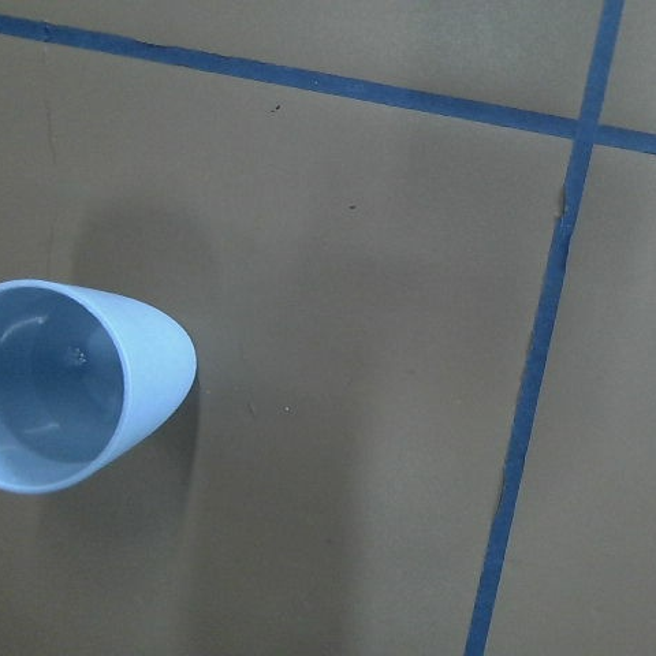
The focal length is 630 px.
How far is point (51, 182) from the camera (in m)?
0.34
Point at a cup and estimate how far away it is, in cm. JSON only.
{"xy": [64, 372], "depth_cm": 31.2}
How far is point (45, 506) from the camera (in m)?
0.34
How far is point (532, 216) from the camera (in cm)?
32.4
